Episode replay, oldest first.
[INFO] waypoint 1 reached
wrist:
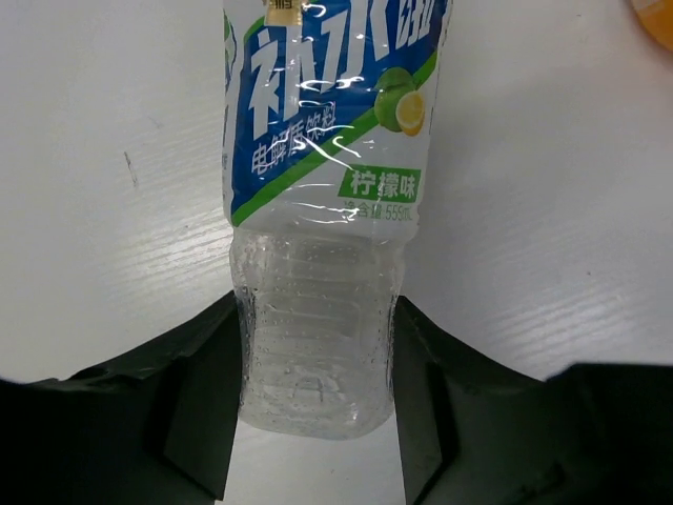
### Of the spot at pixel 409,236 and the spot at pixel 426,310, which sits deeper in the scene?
The spot at pixel 426,310 lies farther out.

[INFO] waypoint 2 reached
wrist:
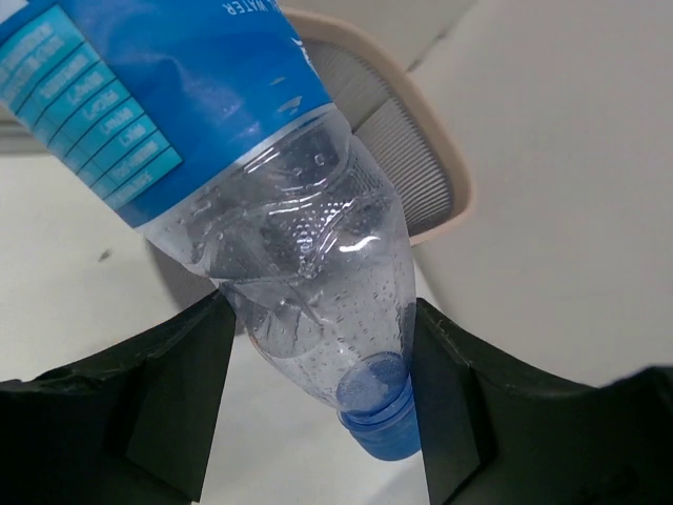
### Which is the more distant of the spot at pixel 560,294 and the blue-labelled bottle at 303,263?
That would be the spot at pixel 560,294.

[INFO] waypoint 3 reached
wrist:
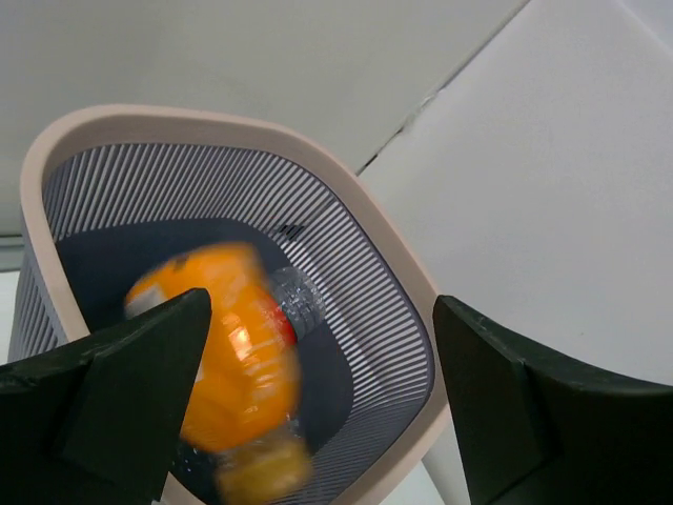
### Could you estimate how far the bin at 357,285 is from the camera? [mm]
It's about 360 mm away.

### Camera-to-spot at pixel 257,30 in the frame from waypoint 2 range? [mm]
It's 89 mm away.

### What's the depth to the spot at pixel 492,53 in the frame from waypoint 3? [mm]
About 545 mm.

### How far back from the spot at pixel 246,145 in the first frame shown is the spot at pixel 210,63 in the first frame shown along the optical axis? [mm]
That's about 71 mm.

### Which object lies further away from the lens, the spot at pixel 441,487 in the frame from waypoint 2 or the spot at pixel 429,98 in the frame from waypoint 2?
I'd go with the spot at pixel 429,98 in the frame from waypoint 2.

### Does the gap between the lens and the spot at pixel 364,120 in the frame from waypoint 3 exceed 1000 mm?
Nope

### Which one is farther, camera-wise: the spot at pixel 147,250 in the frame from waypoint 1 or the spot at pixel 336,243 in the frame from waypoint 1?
That would be the spot at pixel 147,250 in the frame from waypoint 1.

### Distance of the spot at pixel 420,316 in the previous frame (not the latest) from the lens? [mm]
Roughly 121 mm.

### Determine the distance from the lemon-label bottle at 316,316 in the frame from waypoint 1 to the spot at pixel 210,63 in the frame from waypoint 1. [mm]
It's about 127 mm.

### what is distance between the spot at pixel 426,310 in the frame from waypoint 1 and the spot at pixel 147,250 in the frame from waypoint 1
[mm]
Roughly 133 mm in a straight line.

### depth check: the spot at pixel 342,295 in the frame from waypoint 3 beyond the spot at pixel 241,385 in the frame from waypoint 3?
Yep

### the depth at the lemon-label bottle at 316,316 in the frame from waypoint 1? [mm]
The depth is 124 mm.

